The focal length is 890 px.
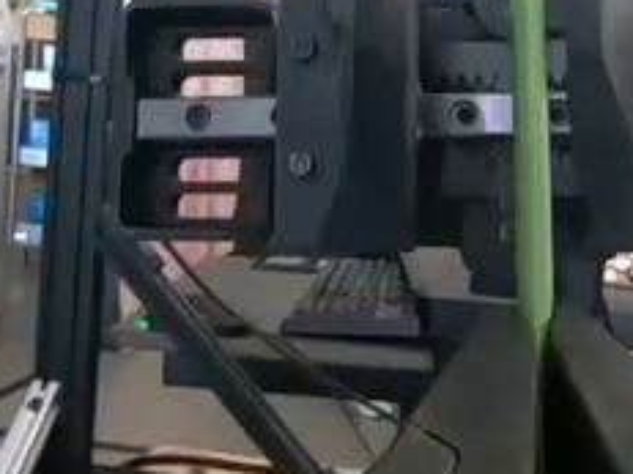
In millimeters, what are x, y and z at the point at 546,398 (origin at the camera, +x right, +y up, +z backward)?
(23, -16, -87)

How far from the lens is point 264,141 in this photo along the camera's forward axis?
20.3cm

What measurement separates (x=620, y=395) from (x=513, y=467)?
0.054 ft

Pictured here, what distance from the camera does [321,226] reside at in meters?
0.19

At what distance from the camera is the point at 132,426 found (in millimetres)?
867

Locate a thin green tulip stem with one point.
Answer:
(524,34)

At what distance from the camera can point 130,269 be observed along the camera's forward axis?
66.0cm

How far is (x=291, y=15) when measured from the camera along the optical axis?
186mm

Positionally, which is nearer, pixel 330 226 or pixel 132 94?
pixel 330 226

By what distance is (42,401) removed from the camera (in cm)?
67.4

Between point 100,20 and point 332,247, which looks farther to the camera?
point 100,20

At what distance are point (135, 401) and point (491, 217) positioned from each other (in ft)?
2.44

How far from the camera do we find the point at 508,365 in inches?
3.40

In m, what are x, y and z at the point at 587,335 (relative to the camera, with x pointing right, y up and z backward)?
(0.029, -0.011, -0.093)

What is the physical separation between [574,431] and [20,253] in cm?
503.6

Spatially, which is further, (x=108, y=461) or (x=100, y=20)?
(x=108, y=461)

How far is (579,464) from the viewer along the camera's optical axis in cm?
8.0

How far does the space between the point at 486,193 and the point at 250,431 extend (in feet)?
1.64
